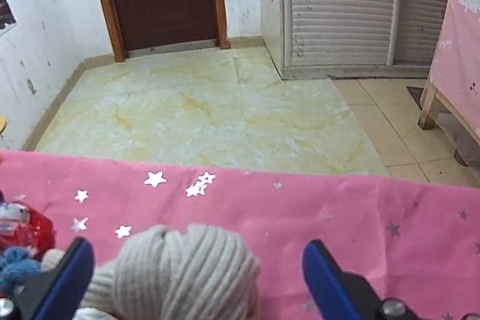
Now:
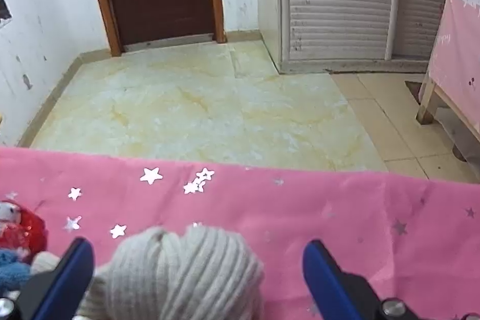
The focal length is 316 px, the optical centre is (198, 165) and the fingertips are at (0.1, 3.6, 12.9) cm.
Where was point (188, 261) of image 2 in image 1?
[188, 256]
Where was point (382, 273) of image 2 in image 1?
[375, 272]
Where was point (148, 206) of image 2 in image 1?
[152, 207]
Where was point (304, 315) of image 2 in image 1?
[300, 310]
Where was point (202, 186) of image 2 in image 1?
[203, 189]
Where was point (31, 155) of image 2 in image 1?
[39, 159]
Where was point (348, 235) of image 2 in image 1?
[343, 236]
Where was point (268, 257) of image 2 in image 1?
[267, 256]
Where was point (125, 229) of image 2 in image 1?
[130, 229]
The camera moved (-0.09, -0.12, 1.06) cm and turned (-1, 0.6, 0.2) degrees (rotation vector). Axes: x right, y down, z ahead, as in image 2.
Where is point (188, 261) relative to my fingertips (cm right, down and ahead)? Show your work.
Same point in image 1: (188, 256)
Lens distortion: too large to triangulate
Estimated depth ≈ 10.7 cm
Right of the camera ≈ -0.4 cm
Down from the camera ≈ 3.4 cm
From the fingertips = (right, down, depth) - fingertips = (-0.4, 3.4, 10.7) - (0.1, 3.6, 12.9) = (-0.5, -0.2, -2.2) cm
Would the fingertips close on that exact spot? yes
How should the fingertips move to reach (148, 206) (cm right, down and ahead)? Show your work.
Same point in image 1: (152, 207)
Lens distortion: small
Corrected for the turn = (152, 207) rotated by (1, -0.6, -0.2) degrees = (149, 202)
Parallax in y = 202 - 206 = -4 px, too small to triangulate
Estimated depth ≈ 21.1 cm
Right of the camera = (x - centre x) × depth / focal length = (148 - 198) × 21.1 / 316 = -3.3 cm
Down from the camera = (y - centre y) × depth / focal length = (206 - 165) × 21.1 / 316 = 2.7 cm
From the fingertips = (right, down, depth) - fingertips = (-3.3, 2.7, 21.1) - (0.1, 3.6, 12.9) = (-3.4, -0.9, 8.2) cm
Would the fingertips close on that exact spot? no
